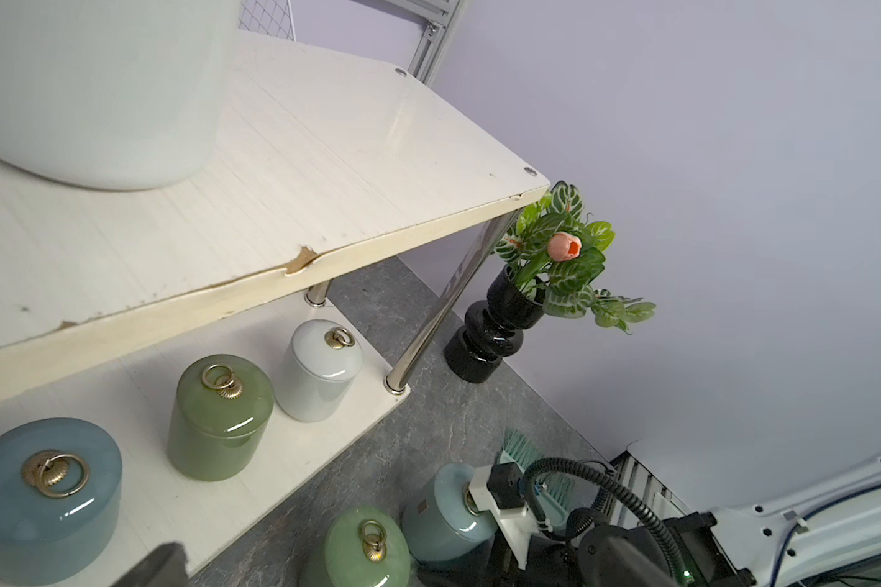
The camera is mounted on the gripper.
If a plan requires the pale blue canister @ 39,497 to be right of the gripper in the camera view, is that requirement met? no
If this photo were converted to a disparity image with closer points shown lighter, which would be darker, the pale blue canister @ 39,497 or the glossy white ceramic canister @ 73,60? the pale blue canister
